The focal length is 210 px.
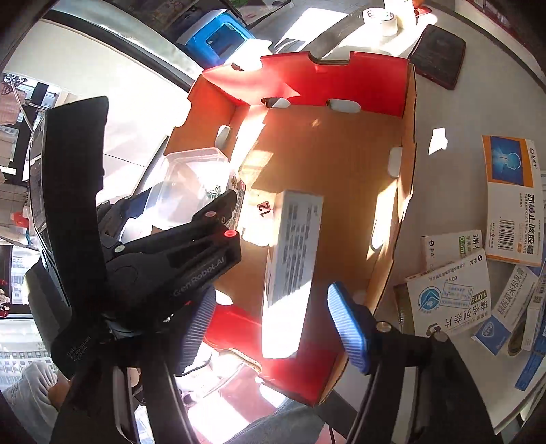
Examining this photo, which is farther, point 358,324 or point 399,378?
point 358,324

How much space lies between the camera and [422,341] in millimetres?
67

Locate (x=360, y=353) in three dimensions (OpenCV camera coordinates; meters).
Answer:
(0.037, 0.052, 0.072)

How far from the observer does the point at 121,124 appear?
2.327 feet

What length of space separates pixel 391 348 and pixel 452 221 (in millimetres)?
193

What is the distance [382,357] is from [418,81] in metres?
0.337

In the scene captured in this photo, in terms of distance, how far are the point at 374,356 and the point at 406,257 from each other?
0.171m

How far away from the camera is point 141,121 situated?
25.96 inches

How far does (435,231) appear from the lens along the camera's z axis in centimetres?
18.2

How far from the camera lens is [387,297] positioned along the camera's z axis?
0.199 meters

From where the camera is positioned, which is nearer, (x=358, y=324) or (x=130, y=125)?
(x=358, y=324)

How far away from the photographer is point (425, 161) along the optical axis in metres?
0.191

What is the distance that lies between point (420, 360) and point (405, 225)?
0.175m

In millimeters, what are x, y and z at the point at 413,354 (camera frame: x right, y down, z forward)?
(59, 52, 62)

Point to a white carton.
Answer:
[293,246]

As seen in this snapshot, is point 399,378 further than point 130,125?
No

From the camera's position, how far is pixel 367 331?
78 mm

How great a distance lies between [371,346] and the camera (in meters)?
0.070
